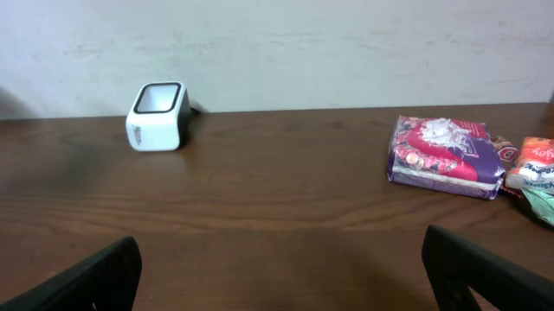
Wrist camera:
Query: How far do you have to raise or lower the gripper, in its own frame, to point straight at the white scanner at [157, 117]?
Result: Down 6.1 cm.
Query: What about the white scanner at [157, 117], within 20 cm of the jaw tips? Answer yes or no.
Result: No.
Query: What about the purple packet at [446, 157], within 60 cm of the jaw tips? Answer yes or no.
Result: Yes.
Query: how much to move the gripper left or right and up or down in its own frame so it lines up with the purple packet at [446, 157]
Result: Right 20.5 cm and down 7.2 cm.
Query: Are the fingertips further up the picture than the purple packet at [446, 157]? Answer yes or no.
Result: No.
